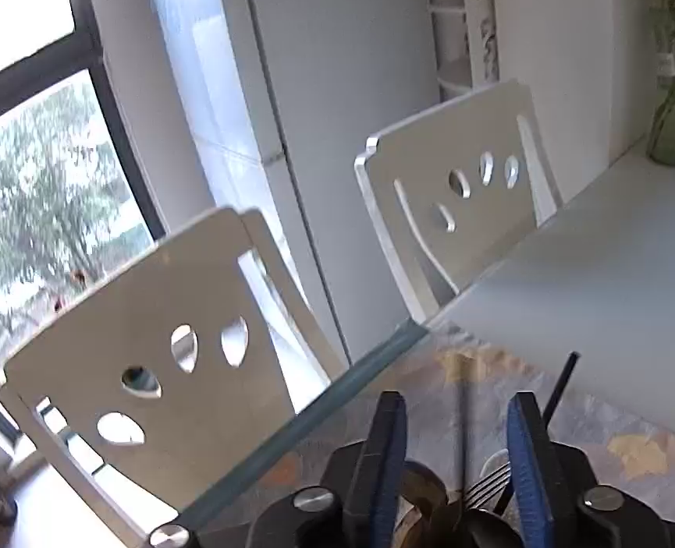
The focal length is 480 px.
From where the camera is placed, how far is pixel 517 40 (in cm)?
77.1

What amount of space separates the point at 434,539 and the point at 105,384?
1.294 feet

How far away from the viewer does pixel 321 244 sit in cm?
118.3

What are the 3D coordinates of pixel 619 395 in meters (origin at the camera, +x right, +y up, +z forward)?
(0.260, -0.116, 0.385)

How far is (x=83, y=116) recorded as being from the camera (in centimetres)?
140.5

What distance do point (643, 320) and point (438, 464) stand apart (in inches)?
11.17

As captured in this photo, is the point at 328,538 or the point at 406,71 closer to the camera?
the point at 328,538

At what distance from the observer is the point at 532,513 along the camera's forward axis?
76 mm

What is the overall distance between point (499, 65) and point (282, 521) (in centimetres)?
93.9

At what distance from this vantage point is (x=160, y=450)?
517 millimetres

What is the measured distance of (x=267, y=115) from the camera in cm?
97.0

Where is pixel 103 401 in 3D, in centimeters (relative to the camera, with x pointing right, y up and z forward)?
(-26.6, -13.5, 47.7)

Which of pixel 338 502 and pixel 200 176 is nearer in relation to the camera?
pixel 338 502

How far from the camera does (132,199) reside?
163.2 centimetres

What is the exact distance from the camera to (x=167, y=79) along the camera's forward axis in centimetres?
138.5

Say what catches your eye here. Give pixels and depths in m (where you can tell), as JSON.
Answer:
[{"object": "fork", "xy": [484, 486]}, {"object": "thin dark chopstick", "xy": [463, 380], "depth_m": 0.447}]

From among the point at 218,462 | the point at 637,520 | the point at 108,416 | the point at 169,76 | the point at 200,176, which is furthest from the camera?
the point at 200,176

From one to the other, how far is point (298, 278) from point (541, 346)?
791 millimetres
